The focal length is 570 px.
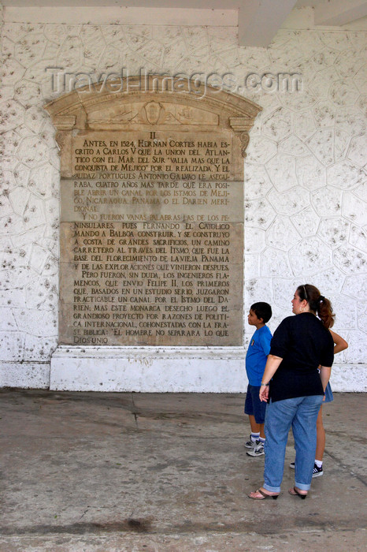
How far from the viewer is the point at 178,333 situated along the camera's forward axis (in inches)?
272

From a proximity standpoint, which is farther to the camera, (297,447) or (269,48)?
(269,48)

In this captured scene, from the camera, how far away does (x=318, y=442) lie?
13.0 ft

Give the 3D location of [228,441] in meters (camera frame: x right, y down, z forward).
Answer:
(0.38, 1.39, 4.81)

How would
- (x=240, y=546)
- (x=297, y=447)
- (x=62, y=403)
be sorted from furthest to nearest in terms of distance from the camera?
1. (x=62, y=403)
2. (x=297, y=447)
3. (x=240, y=546)

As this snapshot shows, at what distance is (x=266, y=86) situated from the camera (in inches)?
280

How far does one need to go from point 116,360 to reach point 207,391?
1139mm

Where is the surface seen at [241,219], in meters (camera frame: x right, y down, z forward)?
(0.71, -0.69, 6.99)

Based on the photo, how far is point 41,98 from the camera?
696cm

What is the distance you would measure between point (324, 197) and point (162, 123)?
86.9 inches

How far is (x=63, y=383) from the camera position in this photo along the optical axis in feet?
22.0

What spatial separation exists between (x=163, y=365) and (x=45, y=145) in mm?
3028

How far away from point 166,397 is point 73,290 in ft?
5.55

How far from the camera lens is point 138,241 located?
6.92 m

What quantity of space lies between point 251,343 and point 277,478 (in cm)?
115

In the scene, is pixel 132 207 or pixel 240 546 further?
pixel 132 207

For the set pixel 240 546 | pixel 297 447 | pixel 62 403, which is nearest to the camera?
pixel 240 546

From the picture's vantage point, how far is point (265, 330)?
14.1ft

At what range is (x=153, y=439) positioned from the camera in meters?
4.79

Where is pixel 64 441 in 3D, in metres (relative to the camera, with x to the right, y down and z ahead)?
(-0.97, 1.34, 4.65)

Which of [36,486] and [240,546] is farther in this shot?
[36,486]

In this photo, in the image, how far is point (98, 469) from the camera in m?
3.98

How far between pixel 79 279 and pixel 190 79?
280 cm
